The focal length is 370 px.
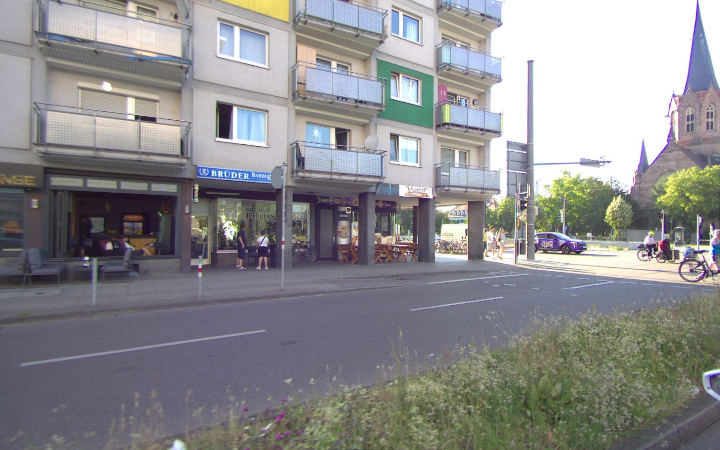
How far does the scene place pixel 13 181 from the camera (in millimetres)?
9974

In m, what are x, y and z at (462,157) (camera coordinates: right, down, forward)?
(5.48, -3.70, 20.22)

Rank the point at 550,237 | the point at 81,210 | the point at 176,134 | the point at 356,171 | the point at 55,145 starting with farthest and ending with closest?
the point at 550,237 → the point at 81,210 → the point at 356,171 → the point at 176,134 → the point at 55,145

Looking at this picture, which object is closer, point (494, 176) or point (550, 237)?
point (494, 176)

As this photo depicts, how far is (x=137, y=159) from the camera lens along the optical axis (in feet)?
36.5

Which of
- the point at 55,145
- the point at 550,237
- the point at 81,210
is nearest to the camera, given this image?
the point at 55,145

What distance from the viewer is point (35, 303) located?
291 inches

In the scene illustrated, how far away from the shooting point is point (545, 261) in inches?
737

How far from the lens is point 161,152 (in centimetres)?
1103

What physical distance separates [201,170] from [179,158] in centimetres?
114

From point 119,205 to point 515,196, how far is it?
749 inches

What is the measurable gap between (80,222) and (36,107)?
290 inches

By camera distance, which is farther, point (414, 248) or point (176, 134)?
point (414, 248)

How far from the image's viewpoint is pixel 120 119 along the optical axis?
10.6 meters

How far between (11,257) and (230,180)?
647 cm

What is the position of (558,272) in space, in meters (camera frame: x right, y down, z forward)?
(7.25, 1.61, 13.68)

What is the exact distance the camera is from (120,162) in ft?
36.9

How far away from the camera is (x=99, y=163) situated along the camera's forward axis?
11.0 metres

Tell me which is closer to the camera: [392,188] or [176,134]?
[176,134]

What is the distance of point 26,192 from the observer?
1030 cm

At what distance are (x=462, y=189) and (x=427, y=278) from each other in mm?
7651

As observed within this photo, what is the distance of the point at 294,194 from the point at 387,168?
4.50m

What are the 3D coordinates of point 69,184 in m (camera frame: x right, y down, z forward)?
(-8.61, -1.22, 10.86)
